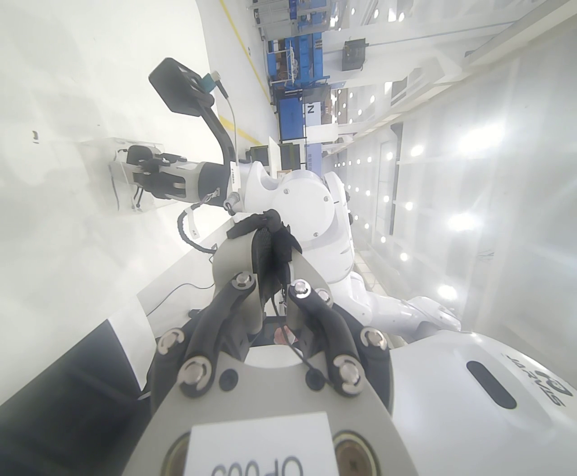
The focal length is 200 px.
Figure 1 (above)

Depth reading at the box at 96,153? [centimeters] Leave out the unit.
25.4
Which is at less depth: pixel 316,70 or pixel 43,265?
pixel 43,265
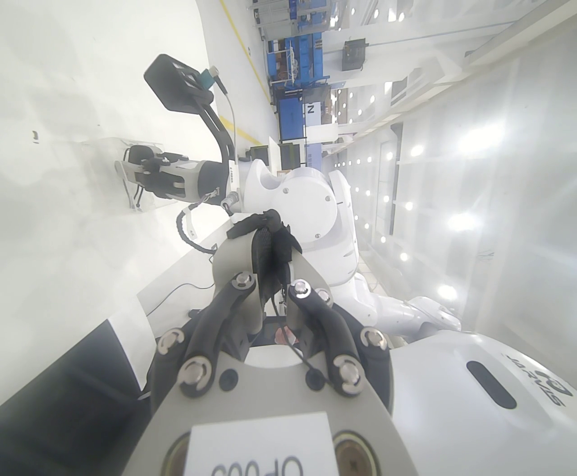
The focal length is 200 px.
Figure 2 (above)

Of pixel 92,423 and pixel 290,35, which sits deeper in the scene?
pixel 290,35
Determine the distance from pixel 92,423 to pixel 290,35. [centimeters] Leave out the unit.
587.8
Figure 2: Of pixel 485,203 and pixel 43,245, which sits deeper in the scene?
pixel 485,203
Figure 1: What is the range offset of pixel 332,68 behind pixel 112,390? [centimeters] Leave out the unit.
400.3
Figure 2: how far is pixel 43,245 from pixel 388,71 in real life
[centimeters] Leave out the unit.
625.7
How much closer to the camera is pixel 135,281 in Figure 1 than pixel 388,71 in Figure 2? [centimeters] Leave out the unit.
417.7
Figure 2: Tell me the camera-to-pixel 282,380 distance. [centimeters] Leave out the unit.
6.1
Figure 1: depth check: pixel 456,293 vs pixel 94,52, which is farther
pixel 456,293
